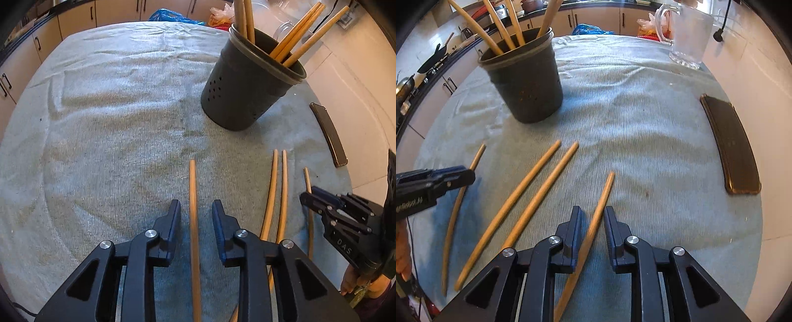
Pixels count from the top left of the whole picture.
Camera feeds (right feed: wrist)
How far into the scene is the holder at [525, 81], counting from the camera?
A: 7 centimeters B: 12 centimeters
B
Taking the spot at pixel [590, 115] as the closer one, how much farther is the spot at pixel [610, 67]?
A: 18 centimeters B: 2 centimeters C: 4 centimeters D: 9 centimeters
C
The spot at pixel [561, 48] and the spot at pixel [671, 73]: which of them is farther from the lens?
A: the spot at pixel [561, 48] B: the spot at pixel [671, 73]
A
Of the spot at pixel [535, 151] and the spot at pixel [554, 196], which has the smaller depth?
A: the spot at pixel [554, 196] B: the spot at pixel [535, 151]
A
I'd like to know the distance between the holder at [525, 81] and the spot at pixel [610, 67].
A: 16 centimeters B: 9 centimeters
A
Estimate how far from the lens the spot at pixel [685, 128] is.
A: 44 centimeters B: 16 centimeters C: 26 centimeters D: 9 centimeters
B
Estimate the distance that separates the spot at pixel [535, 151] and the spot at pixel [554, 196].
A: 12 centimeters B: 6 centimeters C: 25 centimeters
B
